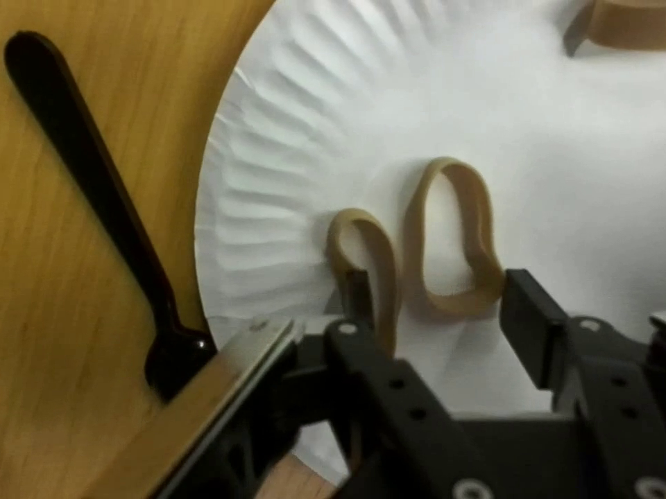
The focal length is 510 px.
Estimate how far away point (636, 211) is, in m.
0.170
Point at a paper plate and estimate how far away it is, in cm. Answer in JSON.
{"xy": [628, 146], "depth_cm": 16.3}
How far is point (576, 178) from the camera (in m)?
0.167
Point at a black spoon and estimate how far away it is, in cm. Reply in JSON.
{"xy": [182, 351], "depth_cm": 17.6}
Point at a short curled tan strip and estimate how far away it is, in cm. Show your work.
Pixel: (465, 303)
Edge pixels: (434, 160), (463, 315)
Apparent size = sqrt((463 - 434)^2 + (315 - 160)^2) = 158 px
Real size: about 5.6 cm
Distance = focal length * real size / apparent size = 510 * 5.6 / 158 = 18.1 cm
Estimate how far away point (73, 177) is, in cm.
16.3
